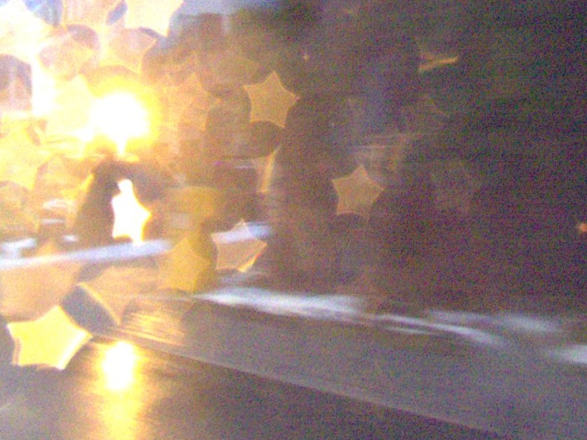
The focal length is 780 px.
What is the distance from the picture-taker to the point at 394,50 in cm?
845

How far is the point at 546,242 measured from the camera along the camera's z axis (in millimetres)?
7024

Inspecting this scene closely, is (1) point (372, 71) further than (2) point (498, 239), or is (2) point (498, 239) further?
(1) point (372, 71)

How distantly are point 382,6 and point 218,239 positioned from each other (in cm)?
333

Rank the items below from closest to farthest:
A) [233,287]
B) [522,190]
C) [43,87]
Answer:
[522,190] → [233,287] → [43,87]

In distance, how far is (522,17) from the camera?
275 inches

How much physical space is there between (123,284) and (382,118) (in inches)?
187

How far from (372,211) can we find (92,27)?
79.3 ft

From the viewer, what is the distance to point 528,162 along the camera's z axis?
23.3ft

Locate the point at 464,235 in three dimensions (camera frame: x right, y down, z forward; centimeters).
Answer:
(166, 15, 737)

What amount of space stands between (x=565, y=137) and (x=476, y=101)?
1490 millimetres

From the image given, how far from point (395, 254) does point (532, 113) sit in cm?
213

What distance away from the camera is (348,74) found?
8651mm

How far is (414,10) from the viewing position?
7.36 meters

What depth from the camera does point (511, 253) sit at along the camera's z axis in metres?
7.23

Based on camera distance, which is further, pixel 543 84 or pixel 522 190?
pixel 522 190

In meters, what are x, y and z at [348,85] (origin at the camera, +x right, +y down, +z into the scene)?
(0.63, -1.47, 8.63)

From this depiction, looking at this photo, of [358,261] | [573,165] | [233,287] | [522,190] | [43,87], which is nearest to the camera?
[573,165]

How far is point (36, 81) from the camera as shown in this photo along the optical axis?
3484 centimetres

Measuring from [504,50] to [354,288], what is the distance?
3.02m

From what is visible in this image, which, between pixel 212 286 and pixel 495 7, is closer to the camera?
pixel 495 7

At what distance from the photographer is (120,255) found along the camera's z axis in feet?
49.1

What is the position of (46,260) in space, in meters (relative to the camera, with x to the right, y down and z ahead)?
(-4.47, 0.70, 15.00)
